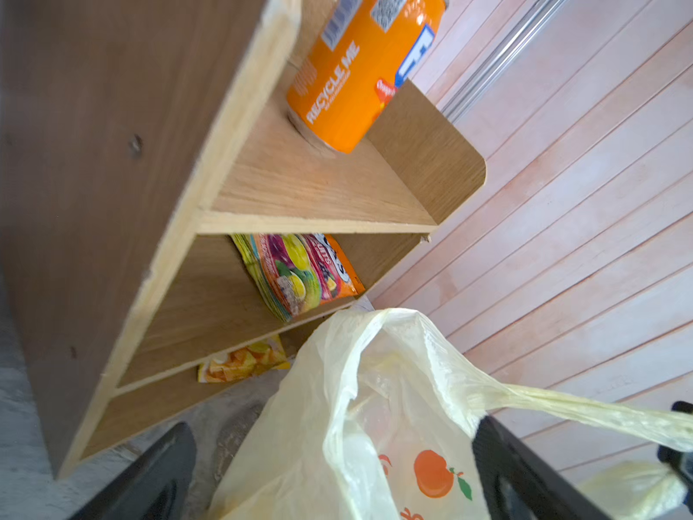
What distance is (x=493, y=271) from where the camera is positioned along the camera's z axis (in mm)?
711

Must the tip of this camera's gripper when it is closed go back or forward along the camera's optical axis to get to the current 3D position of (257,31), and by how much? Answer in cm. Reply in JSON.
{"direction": "back", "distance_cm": 2.2}

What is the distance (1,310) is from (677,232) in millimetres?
996

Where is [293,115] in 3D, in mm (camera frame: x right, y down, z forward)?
(-41, -101, 220)

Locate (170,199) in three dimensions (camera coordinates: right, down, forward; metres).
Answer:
(-0.060, -0.019, 0.097)

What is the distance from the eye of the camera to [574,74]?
2.044ft

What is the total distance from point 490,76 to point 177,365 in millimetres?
797

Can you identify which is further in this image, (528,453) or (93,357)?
(93,357)

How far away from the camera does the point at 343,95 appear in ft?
0.664

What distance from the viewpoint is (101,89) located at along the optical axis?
12.2cm

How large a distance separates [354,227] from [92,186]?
0.473 feet

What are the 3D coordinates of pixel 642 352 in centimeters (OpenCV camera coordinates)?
(56.0, 16.5, 57.5)

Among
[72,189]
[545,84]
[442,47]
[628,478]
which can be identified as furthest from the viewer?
[545,84]

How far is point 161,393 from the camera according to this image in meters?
0.324

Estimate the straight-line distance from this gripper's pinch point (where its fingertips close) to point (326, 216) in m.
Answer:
0.110

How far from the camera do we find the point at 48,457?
25.0 cm

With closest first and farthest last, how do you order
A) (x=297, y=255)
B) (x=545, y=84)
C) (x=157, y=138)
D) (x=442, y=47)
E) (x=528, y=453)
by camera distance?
(x=528, y=453), (x=157, y=138), (x=297, y=255), (x=442, y=47), (x=545, y=84)

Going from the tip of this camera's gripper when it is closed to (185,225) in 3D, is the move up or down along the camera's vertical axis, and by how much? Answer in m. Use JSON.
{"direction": "up", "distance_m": 0.065}

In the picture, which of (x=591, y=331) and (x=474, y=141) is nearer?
(x=591, y=331)

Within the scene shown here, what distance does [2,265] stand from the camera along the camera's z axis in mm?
306

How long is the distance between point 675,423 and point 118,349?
311 mm

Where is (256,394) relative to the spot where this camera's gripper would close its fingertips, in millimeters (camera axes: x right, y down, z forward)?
(-129, 133, 328)

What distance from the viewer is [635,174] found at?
0.579 m

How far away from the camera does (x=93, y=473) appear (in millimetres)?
263

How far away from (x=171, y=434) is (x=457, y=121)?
819 mm

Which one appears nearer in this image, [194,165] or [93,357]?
[194,165]

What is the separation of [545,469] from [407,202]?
10.98 inches
